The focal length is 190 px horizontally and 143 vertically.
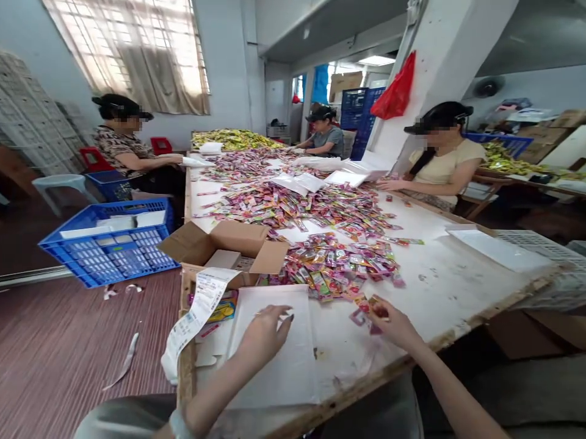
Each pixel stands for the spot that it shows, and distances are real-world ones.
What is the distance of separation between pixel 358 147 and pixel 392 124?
120.79 inches

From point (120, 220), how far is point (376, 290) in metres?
1.849

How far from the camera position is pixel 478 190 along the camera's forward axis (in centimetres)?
219.1

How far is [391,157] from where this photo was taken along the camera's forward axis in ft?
4.443

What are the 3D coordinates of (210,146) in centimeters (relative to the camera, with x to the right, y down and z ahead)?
(-92.7, -108.7, 215.3)

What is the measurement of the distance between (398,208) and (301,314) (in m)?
0.926

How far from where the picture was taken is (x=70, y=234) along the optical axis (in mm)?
1006

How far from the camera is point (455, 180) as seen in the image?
3.200ft

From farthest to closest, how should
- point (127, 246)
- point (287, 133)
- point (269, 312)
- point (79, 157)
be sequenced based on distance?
point (287, 133) > point (79, 157) > point (127, 246) > point (269, 312)

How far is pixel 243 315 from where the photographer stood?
45.6cm

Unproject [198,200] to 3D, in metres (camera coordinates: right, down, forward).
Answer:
(-0.537, -0.144, 1.095)

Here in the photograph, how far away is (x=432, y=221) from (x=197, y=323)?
3.538 feet

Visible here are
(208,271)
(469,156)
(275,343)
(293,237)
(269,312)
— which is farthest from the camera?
(469,156)

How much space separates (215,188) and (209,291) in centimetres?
97.0

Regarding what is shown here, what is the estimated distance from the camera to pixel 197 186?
126.5cm

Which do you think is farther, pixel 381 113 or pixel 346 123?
pixel 346 123

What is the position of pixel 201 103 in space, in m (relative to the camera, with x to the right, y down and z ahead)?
(-1.890, -3.194, 3.973)

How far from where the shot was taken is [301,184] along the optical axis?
38.71 inches

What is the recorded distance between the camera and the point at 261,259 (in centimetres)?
49.6

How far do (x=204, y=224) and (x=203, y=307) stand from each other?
51.3 cm

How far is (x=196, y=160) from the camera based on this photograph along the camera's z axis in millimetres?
1548

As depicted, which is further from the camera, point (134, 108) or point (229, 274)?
point (134, 108)

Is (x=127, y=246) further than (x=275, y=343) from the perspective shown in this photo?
Yes
